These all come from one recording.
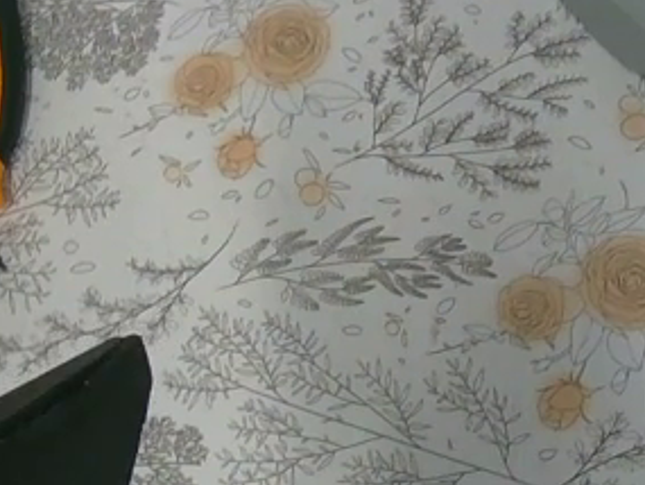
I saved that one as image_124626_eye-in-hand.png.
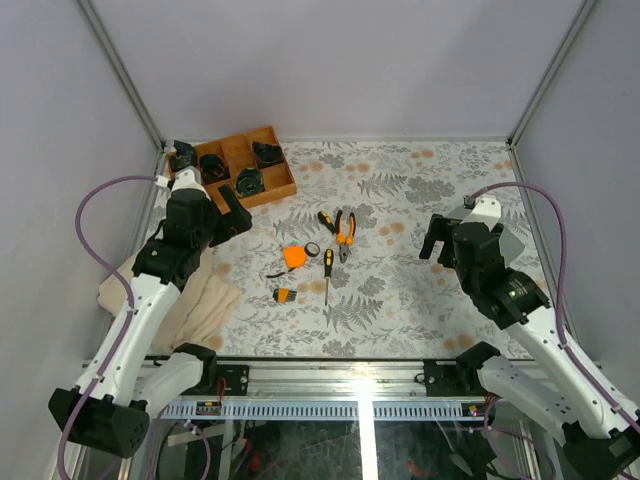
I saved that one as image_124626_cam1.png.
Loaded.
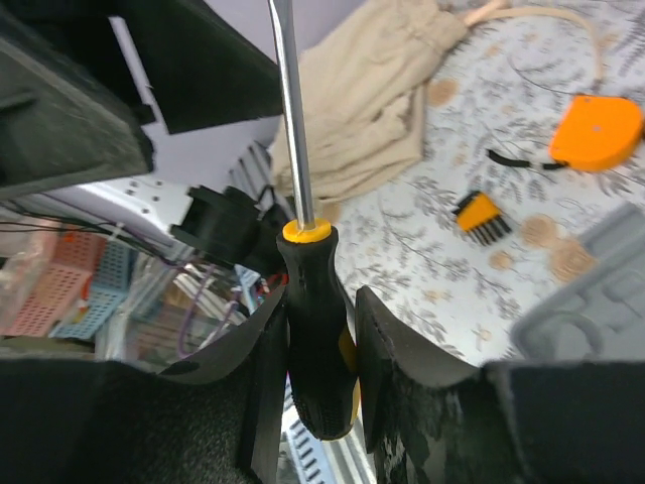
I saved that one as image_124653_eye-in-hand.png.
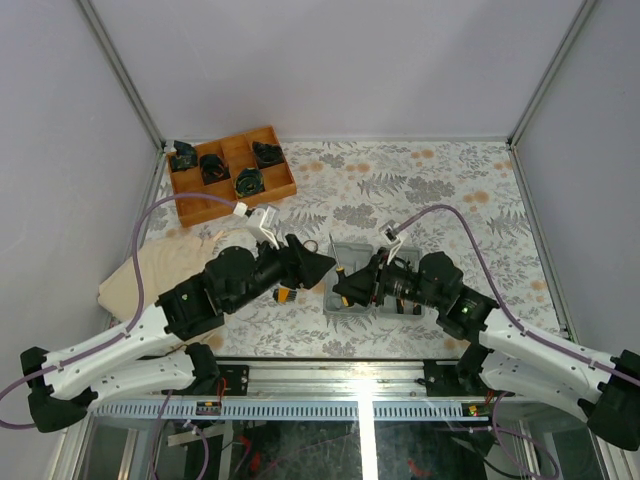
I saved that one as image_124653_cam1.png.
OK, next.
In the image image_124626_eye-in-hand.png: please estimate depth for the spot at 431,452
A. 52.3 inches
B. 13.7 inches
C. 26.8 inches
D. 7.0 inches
B
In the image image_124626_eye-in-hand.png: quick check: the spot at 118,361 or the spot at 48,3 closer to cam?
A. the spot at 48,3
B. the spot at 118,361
B
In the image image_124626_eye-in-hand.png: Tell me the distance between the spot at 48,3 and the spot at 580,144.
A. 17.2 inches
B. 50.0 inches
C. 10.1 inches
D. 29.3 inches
C
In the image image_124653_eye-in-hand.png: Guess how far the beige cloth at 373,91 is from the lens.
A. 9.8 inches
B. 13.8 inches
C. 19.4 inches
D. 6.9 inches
C
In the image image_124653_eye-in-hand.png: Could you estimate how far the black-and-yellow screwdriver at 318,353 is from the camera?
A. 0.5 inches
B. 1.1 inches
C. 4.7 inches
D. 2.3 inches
C
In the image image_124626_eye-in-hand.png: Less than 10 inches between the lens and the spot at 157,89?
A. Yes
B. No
B
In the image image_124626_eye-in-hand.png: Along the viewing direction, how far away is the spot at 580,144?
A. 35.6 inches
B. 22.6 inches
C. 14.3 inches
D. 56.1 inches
C
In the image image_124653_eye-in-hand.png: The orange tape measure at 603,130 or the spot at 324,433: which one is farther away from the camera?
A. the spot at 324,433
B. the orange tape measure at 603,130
B
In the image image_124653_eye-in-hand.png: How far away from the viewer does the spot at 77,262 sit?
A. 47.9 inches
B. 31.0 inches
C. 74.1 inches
B
